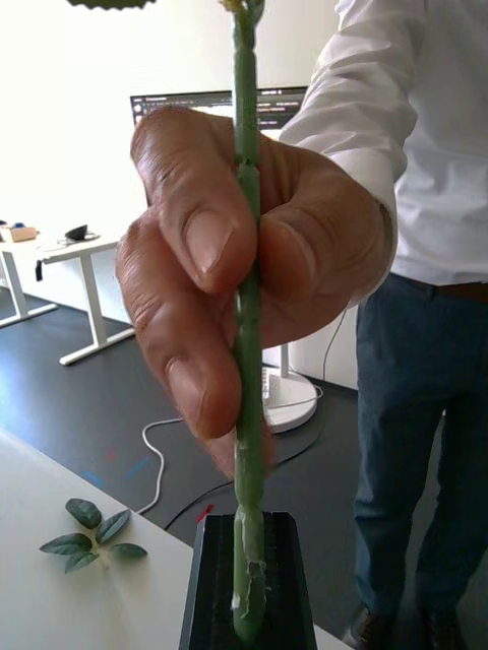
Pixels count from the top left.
The camera is separated from the spot at pixel 170,425 by 6.4ft.
The camera sees the spot at pixel 86,102 at a depth of 7.7ft.
The distance of the spot at pixel 86,102 from the spot at pixel 170,425 is about 6.4ft.
Seen from the camera, the spot at pixel 221,95 lies at a depth of 4.9ft.
The camera depth at the spot at pixel 327,375 is 7.2ft.
The spot at pixel 33,406 sits 7.1ft from the camera.
